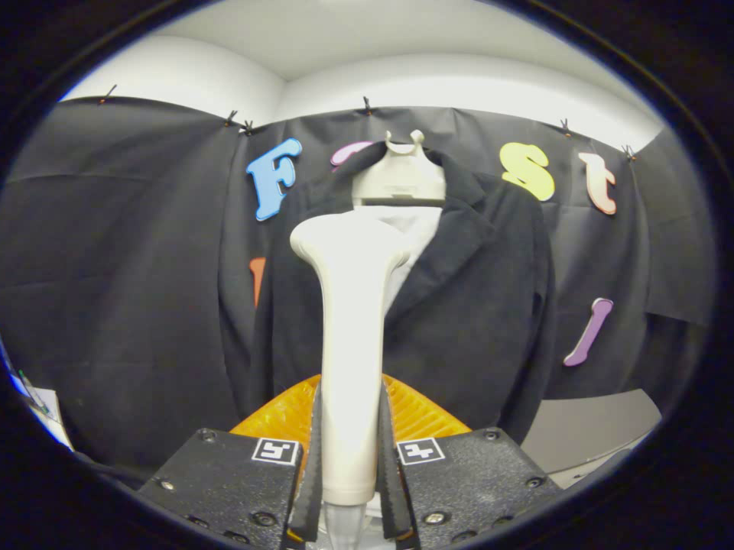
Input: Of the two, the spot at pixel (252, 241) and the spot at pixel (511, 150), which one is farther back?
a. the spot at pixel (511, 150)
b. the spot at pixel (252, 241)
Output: b
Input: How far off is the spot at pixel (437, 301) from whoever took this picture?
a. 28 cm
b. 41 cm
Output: a
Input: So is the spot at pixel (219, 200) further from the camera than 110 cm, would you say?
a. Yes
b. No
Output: b
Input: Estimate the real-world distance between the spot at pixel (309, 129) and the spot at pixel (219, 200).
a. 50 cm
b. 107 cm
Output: a
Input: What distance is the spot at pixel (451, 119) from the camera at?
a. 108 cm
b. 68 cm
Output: b
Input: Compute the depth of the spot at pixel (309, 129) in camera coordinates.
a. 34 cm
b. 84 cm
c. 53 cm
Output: b
